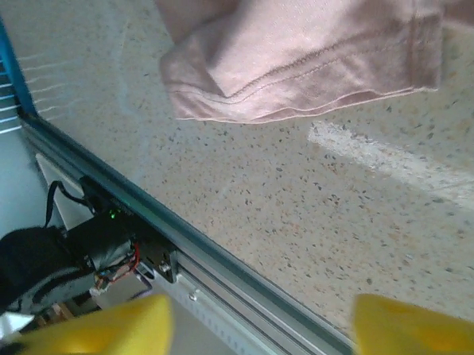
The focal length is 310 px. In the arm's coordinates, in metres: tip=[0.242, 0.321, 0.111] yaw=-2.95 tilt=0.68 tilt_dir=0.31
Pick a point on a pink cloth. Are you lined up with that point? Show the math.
Pink cloth: at (250, 61)
Spot straight below the gripper: (380, 183)
Offset right in the image: about -0.068 m
Offset up in the image: about 0.055 m
Image right, in the arm's axes = (cos(yaw), sin(yaw)) = (cos(-2.95), sin(-2.95)) = (-0.982, -0.190)
Image up, in the arm's axes = (-sin(yaw), cos(yaw)) = (0.190, -0.982)
Move = offset right * image right + offset up * image up = -0.068 * (-0.982, -0.190) + 0.055 * (0.190, -0.982) = (0.077, -0.041) m
Goal = tip + move = (0.242, 0.321) + (0.077, -0.041) = (0.319, 0.280) m
Distance to move = sqrt(0.077^2 + (-0.041)^2) = 0.087 m
Lined up (within 0.02 m)? 0.087 >= 0.02, so no
